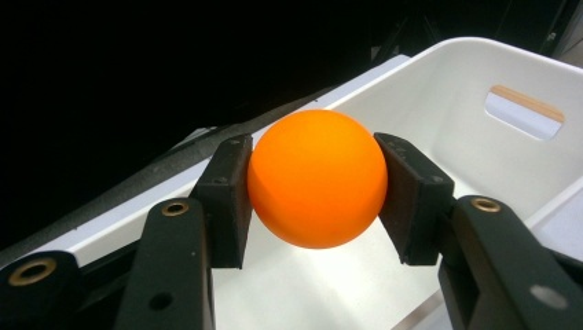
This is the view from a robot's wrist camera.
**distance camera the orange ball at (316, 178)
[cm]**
It's about 8.0 cm away.

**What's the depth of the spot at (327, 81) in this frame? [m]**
I'd say 1.275 m.

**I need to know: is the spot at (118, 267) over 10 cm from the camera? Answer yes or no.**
no

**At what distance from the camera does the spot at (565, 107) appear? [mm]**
Around 149 mm.

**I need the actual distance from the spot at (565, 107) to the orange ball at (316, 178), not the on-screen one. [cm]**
Around 15.2 cm, point to point.

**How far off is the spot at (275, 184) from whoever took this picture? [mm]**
Depth: 82 mm.

